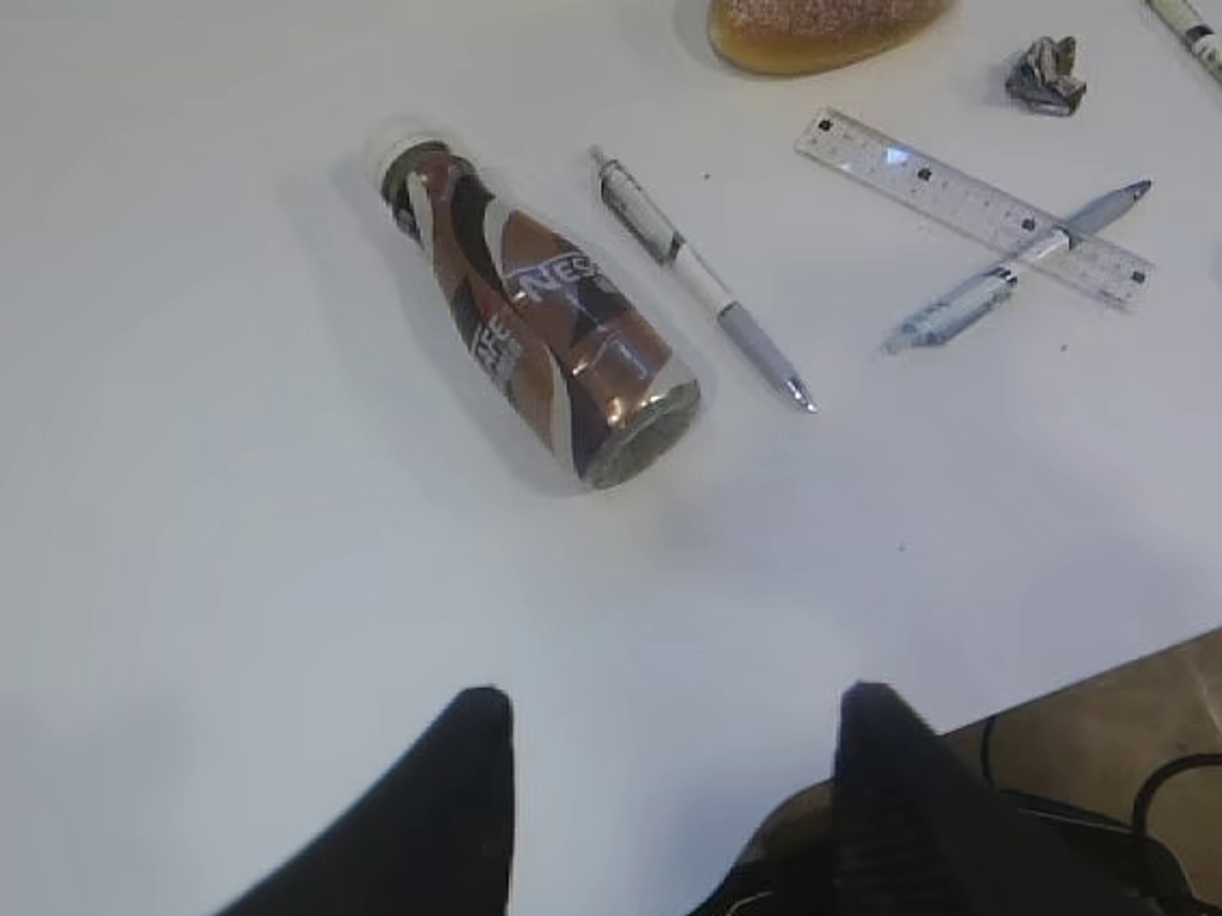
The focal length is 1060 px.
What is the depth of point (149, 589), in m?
0.386
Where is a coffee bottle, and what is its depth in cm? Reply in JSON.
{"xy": [604, 393], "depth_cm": 36.2}
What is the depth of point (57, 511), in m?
0.392
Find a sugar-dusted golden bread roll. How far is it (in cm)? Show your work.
Position in the image: (776, 37)
Endpoints: (710, 37), (908, 37)
Apparent size = 908 - 710 = 198 px
Real size: about 9.0 cm
Distance from the camera = focal length * real size / apparent size = 1060 * 9.0 / 198 = 48.2 cm
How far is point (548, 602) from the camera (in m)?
0.396
